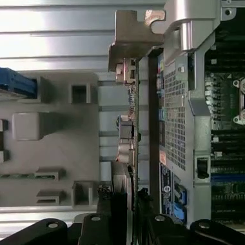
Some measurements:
Input: For my depth test, please say which of the spot at (70, 47) and the spot at (229, 10) is the farther object.
Options: the spot at (70, 47) | the spot at (229, 10)
Output: the spot at (70, 47)
Input: Estimate how far the spot at (229, 10) lies from the spot at (227, 73) in the physical scene.
Options: 16.5 centimetres | 10.7 centimetres
Output: 16.5 centimetres
Input: What's the range from the camera to the spot at (151, 88)?
Options: 235.0 centimetres | 38.5 centimetres | 70.4 centimetres | 128.6 centimetres
Output: 38.5 centimetres
